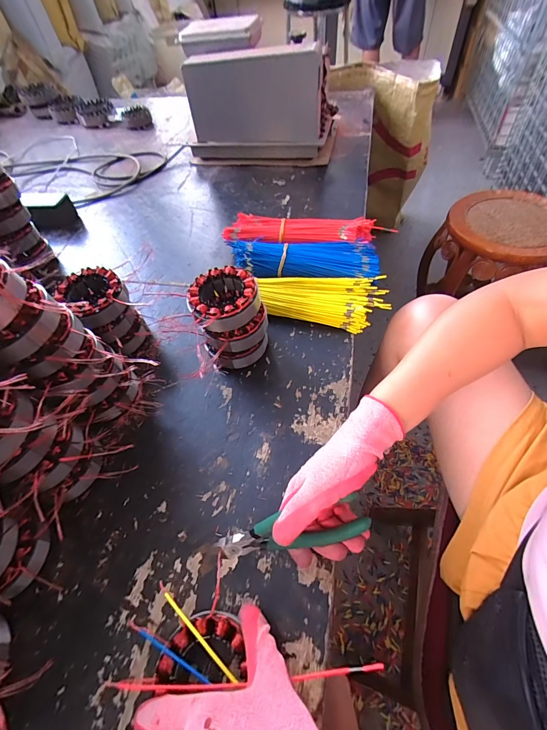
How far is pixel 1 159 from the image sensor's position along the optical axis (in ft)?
3.150

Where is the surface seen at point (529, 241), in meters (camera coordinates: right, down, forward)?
(0.629, -0.303, 0.840)

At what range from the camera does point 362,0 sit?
1633 mm

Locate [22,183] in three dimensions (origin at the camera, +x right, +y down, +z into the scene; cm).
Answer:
(-65.2, -47.1, 88.7)

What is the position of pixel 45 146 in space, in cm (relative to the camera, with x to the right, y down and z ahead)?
(-66.1, -63.4, 99.2)

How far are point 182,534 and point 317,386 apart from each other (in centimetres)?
23.7

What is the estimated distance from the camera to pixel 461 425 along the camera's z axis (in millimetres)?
491

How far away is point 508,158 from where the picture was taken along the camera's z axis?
4.357 feet

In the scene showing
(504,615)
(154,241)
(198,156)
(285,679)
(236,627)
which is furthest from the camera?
(198,156)

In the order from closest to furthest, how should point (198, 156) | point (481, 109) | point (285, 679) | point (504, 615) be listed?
point (285, 679)
point (504, 615)
point (198, 156)
point (481, 109)

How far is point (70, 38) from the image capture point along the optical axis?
5.251 ft

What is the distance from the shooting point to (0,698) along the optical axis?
0.947 ft

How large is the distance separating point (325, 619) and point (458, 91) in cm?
267.6

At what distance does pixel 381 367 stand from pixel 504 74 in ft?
5.903

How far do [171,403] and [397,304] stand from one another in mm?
1000

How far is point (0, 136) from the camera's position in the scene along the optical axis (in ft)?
3.551

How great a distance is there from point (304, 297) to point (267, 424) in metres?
0.203

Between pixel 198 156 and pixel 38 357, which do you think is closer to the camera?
pixel 38 357

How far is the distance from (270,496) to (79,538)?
0.709 ft

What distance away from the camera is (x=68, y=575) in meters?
0.359

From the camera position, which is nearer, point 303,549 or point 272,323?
point 303,549

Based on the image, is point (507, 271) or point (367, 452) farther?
point (507, 271)

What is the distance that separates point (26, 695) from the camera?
299 mm
